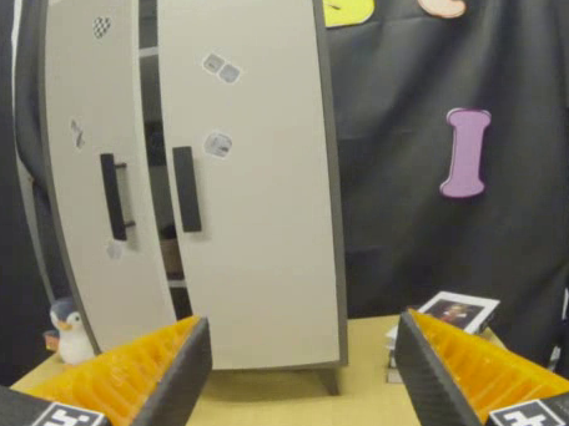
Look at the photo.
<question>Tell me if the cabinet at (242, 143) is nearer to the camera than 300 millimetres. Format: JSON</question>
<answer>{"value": false}</answer>
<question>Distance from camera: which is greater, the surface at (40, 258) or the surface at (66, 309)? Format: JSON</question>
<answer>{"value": "surface at (40, 258)"}</answer>
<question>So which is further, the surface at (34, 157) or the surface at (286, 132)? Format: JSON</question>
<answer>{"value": "surface at (34, 157)"}</answer>
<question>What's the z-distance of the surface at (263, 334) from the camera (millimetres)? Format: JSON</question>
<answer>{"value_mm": 674}</answer>
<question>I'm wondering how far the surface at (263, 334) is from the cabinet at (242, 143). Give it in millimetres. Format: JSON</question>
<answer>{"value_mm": 373}</answer>
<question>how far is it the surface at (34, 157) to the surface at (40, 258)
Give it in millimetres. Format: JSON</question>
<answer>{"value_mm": 467}</answer>
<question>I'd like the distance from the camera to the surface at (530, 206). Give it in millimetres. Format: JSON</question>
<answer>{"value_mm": 1093}</answer>
